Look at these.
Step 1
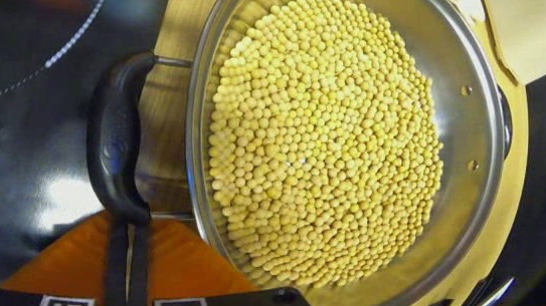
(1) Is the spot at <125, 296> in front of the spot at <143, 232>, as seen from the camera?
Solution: Yes
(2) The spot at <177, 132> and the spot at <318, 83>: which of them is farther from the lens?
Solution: The spot at <318, 83> is farther.
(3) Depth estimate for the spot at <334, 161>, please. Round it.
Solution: 0.21 m or so.
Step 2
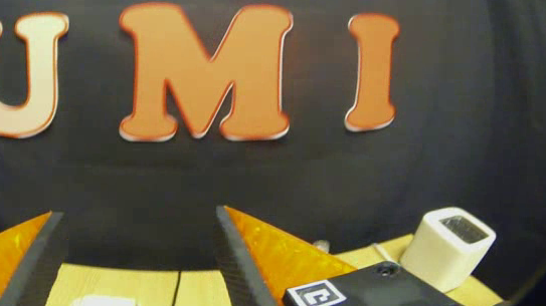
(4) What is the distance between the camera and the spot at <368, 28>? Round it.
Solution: It's 0.54 m away.
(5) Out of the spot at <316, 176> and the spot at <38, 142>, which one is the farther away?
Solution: That would be the spot at <316, 176>.
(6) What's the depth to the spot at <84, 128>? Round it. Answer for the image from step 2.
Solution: It's roughly 0.47 m from the lens.
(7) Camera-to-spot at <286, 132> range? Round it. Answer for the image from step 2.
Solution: About 0.58 m.
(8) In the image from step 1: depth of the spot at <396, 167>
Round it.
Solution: I'd say 0.23 m.
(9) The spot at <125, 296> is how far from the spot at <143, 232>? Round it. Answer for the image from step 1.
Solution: Looks like 0.04 m.
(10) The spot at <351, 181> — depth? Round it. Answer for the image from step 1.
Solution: Estimated at 0.21 m.
